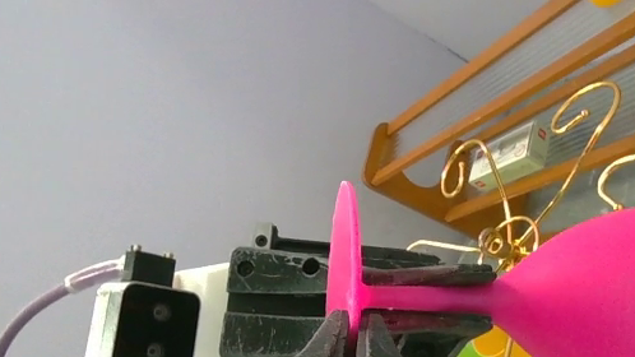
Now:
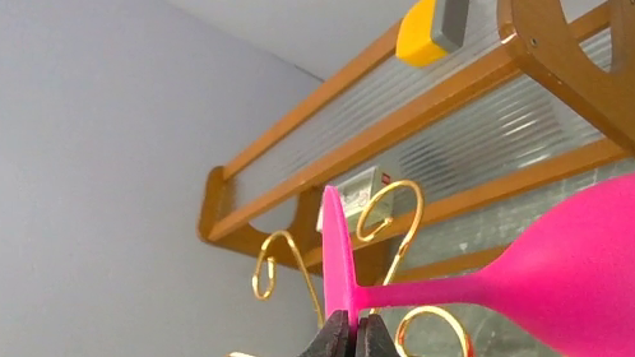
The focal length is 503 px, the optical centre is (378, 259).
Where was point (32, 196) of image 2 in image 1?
[225, 142]
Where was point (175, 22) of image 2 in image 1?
[350, 3]
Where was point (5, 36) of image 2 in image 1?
[222, 10]
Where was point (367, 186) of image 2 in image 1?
[525, 139]
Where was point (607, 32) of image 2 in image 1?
out of view
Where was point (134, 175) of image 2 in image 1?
[304, 133]
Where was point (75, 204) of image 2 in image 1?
[257, 152]
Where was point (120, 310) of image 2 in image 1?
hidden
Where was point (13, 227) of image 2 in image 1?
[209, 166]
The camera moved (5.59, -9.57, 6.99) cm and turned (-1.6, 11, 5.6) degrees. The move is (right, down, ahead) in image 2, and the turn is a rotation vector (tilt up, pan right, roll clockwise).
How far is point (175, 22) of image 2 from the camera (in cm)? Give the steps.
In image 1: (350, 3)
Lens distortion: small
Corrected for the turn = (350, 3) rotated by (1.6, -11, -5.6) degrees = (223, -15)
Shift in x = 223 − 175 = 48 px
Pixels from centre = 223 − 378 = -155 px
Depth = (focal length × move right − pixels from centre × move ahead) ÷ shift = (503 × 5.59 − (-155) × 6.99) ÷ 48 = (2811.77 − (-1083.45)) ÷ 48 = 3895.22 ÷ 48 = 81.2 cm
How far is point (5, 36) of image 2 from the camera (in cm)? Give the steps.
In image 1: (222, 10)
Lens distortion: small
Corrected for the turn = (222, 10) rotated by (1.6, -11, -5.6) degrees = (77, -8)
Shift in x = 77 − 5 = 72 px
Pixels from centre = 77 − 378 = -301 px
Depth = (focal length × move right − pixels from centre × move ahead) ÷ shift = (503 × 5.59 − (-301) × 6.99) ÷ 72 = (2811.77 − (-2103.99)) ÷ 72 = 4915.76 ÷ 72 = 68.3 cm
